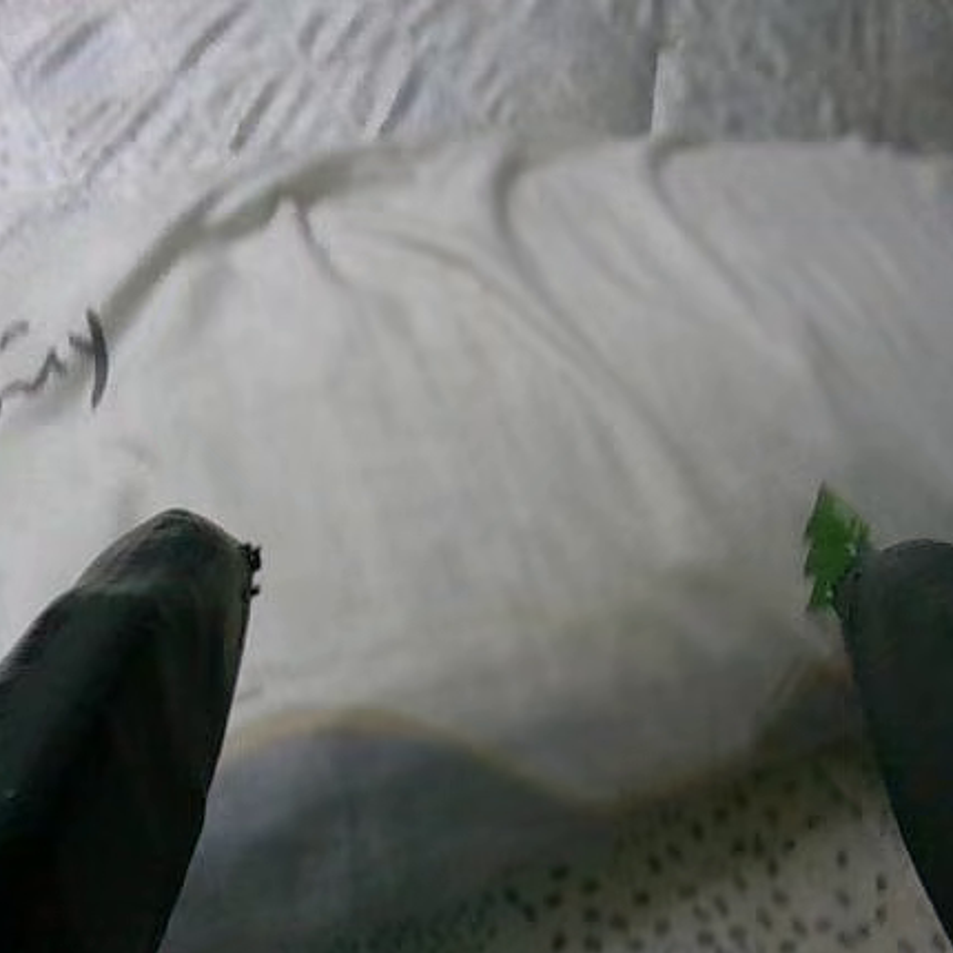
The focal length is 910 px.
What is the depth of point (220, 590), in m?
0.092
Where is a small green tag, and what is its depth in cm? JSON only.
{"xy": [838, 537], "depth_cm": 32.2}
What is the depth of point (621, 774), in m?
0.302
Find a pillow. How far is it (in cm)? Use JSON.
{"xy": [524, 400], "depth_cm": 30.8}
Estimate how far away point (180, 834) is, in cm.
8.2
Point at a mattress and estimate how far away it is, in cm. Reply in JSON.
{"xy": [754, 925], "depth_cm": 39.2}
